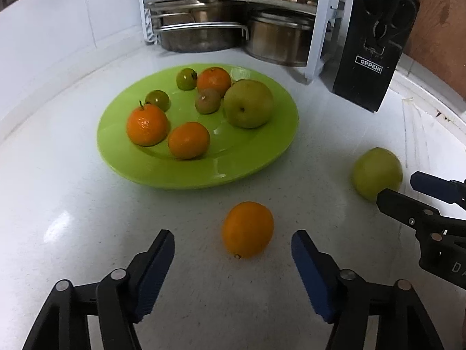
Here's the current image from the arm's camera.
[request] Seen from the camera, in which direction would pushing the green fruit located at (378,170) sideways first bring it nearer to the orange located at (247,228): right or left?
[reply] left
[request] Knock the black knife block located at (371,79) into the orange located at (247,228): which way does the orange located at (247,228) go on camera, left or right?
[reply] left
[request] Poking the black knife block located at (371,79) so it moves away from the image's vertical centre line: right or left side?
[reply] left
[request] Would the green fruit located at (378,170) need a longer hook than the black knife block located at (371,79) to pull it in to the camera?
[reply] no
